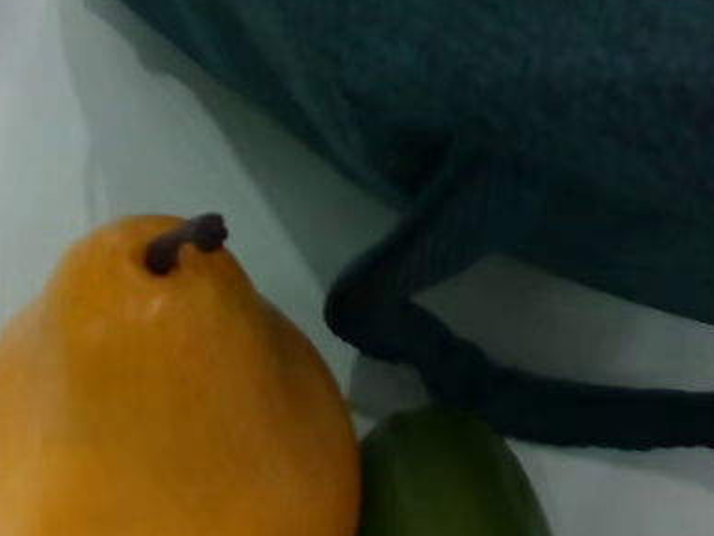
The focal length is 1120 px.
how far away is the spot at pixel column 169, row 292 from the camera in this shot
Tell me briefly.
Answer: 17.6 cm from the camera.
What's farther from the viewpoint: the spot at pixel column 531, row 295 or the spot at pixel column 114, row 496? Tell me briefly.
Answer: Probably the spot at pixel column 531, row 295.
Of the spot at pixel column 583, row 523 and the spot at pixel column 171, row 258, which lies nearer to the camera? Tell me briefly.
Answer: the spot at pixel column 171, row 258
